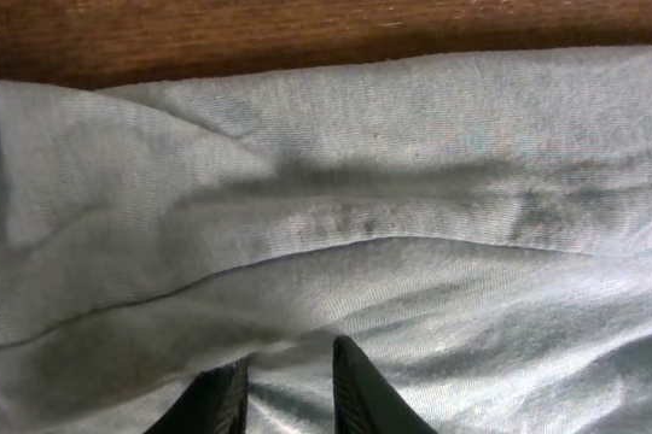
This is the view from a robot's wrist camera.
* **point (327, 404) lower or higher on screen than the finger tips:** Lower.
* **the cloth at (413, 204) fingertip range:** 47 mm.
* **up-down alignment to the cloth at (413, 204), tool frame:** Up by 37 mm.
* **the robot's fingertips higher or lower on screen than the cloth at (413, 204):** Lower.
